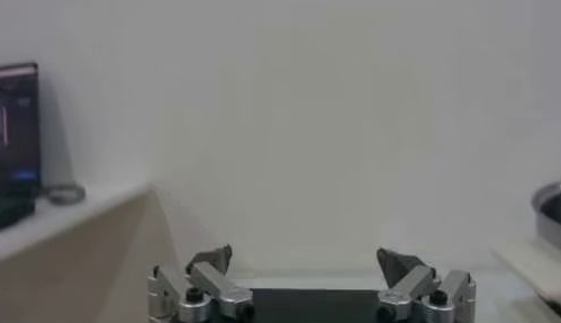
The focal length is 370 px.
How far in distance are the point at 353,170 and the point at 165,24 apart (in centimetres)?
42.4

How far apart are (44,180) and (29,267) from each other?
0.669ft

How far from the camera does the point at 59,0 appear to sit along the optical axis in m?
0.710

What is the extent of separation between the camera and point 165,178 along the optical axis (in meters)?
0.713

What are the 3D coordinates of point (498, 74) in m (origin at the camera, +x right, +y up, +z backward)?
(0.346, 0.137, -0.577)

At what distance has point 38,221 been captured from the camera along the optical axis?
0.512 metres

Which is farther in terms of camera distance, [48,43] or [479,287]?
[48,43]

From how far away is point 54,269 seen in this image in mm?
795

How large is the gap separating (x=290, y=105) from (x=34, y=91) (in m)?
0.504

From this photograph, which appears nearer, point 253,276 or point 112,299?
point 253,276

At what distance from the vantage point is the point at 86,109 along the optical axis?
72.8cm

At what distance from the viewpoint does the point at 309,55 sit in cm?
63.1

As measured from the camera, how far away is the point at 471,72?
1.917 ft

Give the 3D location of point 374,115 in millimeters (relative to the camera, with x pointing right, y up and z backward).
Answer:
(159, 77, -621)

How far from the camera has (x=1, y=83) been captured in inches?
29.22

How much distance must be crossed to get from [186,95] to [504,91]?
53.7 cm

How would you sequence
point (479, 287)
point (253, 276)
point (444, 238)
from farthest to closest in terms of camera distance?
point (253, 276) → point (444, 238) → point (479, 287)

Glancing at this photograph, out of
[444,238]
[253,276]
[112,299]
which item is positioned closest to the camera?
[444,238]

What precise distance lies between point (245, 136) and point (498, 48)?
0.437 meters

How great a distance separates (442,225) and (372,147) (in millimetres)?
179

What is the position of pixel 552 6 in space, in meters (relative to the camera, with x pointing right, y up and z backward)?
(0.414, 0.235, -0.551)

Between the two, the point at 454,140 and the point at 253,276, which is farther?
the point at 253,276

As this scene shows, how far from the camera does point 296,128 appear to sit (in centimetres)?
65.0
